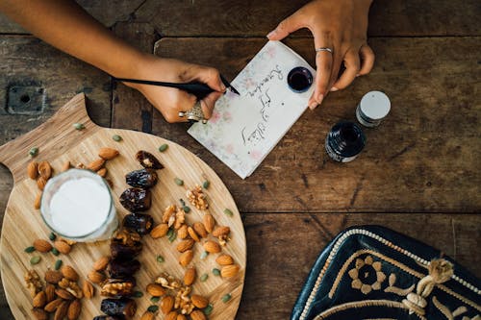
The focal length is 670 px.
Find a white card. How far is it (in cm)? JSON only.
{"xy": [255, 110], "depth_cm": 81.2}
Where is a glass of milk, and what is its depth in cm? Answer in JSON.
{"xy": [79, 207], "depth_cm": 73.8}
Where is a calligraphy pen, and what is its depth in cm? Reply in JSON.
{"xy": [184, 86], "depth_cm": 77.4}
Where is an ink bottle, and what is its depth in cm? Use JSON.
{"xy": [344, 141], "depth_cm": 76.5}
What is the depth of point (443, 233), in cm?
78.8
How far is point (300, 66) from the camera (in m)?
0.818
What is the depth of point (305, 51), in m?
0.823
